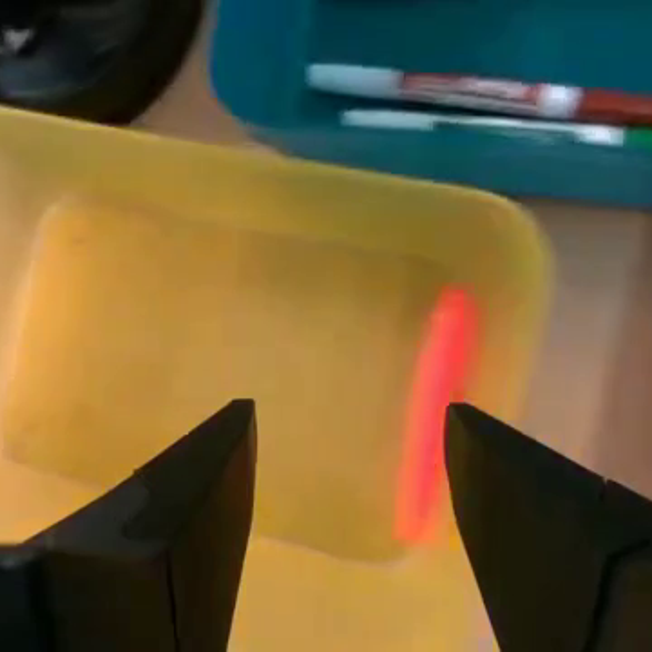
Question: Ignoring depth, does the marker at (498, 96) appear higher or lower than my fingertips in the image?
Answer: higher

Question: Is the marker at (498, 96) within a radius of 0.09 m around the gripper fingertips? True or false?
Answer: false

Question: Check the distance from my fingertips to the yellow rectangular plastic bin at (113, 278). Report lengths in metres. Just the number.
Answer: 0.148

